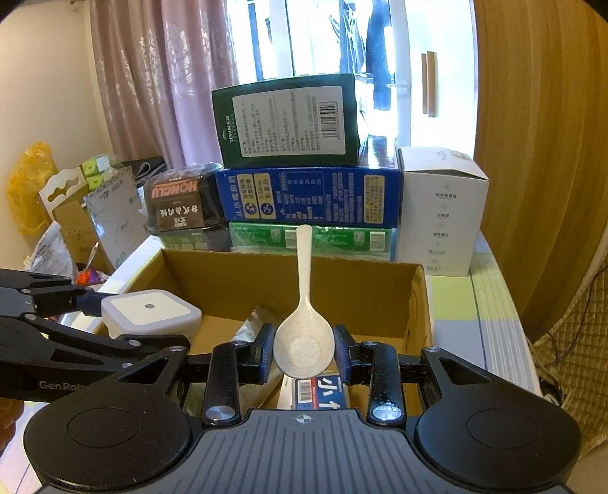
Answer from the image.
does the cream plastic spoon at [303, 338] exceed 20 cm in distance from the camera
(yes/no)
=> No.
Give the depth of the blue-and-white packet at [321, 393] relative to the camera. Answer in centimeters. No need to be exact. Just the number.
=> 26
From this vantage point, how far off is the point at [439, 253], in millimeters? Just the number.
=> 424
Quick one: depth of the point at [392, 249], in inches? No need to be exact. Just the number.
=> 17
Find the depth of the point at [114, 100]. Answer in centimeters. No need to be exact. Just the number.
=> 137
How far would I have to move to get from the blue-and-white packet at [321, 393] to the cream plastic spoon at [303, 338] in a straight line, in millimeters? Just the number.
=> 157
